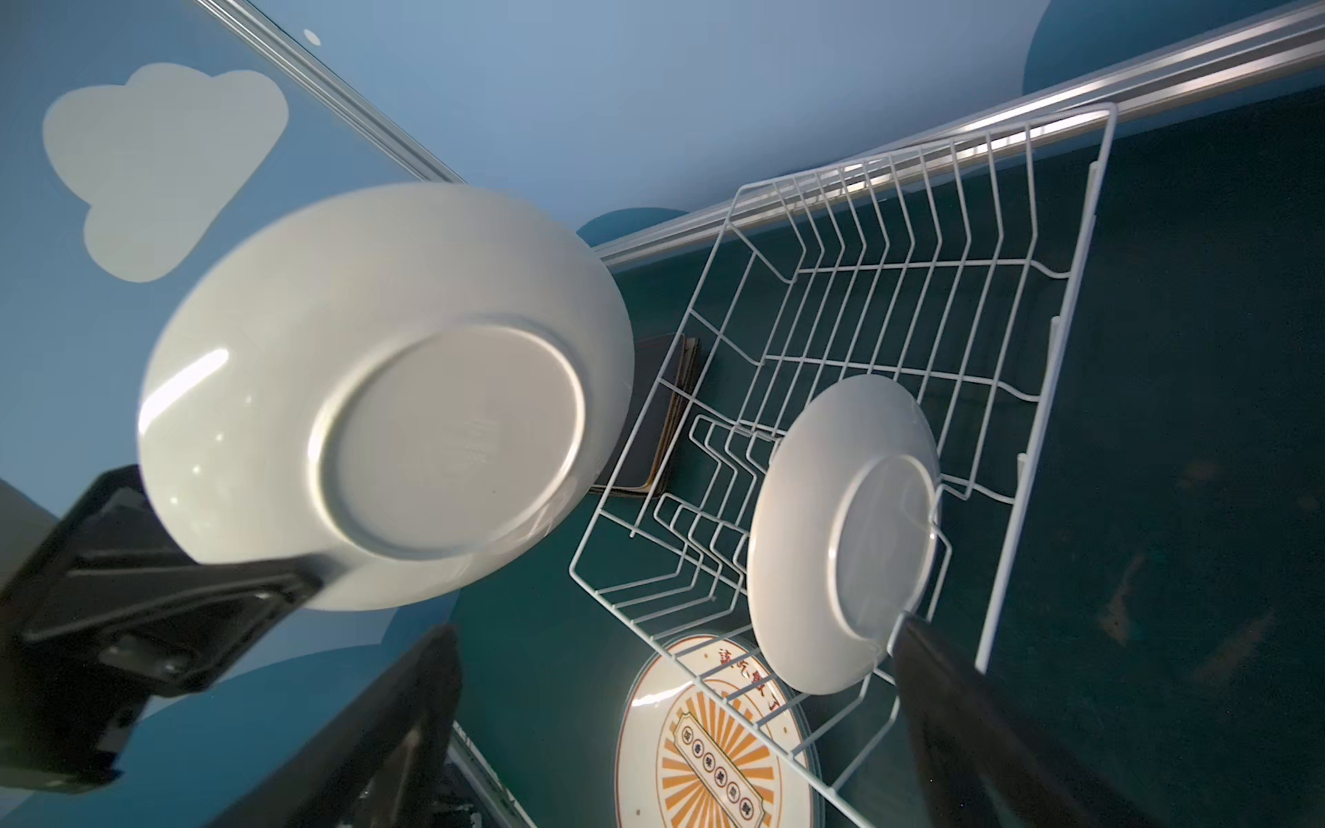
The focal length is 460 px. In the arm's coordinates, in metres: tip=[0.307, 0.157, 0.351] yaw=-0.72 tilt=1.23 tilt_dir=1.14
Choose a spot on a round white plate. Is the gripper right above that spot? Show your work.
Round white plate: at (839, 530)
Where the gripper would land: (984, 721)
Gap right in the picture ≈ -0.012 m
Gap up in the picture ≈ 0.074 m
Picture right, in the arm's axes = (cos(yaw), sin(yaw)) = (cos(-0.72), sin(-0.72)) = (0.752, -0.659)
Picture up, in the arm's axes = (-sin(yaw), cos(yaw)) = (0.659, 0.752)
Move = gap right × picture right + gap up × picture up = -0.012 × (0.752, -0.659) + 0.074 × (0.659, 0.752) = (0.040, 0.064) m
New position = tip + move = (0.307, 0.157) + (0.040, 0.064) = (0.347, 0.221) m
Distance to move = √(0.040² + 0.064²) = 0.075 m
Lined up (within 0.02 m)? 0.075 ≥ 0.02, so no
